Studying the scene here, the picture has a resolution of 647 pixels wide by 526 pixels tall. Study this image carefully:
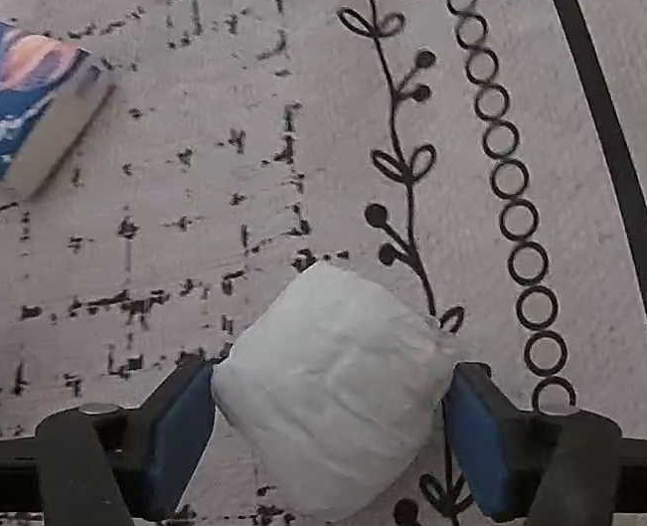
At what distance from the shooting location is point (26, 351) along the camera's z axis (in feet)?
0.729

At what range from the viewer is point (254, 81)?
218 mm

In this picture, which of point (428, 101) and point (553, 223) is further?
point (428, 101)

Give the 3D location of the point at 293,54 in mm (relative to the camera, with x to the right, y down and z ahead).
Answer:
(-9, -61, 213)

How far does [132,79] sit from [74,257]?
0.213 feet

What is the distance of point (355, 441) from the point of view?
13.0 centimetres

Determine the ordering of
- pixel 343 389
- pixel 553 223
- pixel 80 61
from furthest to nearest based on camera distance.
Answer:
pixel 80 61
pixel 553 223
pixel 343 389

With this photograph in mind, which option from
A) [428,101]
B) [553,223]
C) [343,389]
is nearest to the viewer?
[343,389]

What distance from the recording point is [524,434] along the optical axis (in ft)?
0.326

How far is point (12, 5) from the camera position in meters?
0.283

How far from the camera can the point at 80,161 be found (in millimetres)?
238

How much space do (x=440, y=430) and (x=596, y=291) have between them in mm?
48

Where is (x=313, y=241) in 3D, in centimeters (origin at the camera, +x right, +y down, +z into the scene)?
(-0.3, -0.6, 19.3)

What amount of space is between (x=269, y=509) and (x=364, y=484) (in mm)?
54

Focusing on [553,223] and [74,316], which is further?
[74,316]

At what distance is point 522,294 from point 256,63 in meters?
0.107

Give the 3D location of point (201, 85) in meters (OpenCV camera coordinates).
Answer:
(-0.039, -0.056, 0.228)

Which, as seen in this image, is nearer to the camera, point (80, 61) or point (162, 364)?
point (162, 364)

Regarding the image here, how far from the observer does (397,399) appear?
13.0 cm

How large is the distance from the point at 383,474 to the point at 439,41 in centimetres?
12.7

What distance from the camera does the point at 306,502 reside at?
132mm

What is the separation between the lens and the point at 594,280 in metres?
0.165

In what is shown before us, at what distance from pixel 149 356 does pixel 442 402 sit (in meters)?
0.099
